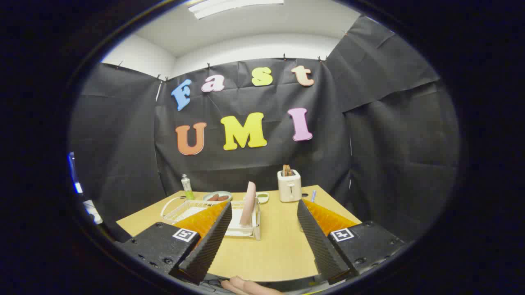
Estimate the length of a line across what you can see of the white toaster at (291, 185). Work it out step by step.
Physical span ≈ 12.2 cm
Edge pixels: (278, 187), (300, 184)
Span in pixels = √((300 − 278)² + (187 − 184)²) = 22 px
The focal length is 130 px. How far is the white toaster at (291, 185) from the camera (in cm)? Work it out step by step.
Distance from the camera = focal length × physical span ÷ span in pixels = 130 × 12.2 ÷ 22 = 72.1 cm
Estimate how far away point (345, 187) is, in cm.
101.0
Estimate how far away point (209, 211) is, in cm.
10.9
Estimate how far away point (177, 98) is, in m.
0.982
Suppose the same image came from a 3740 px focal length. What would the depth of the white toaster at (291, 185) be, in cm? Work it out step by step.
Distance from the camera = focal length × physical span ÷ span in pixels = 3740 × 12.2 ÷ 22 = 2074.0 cm
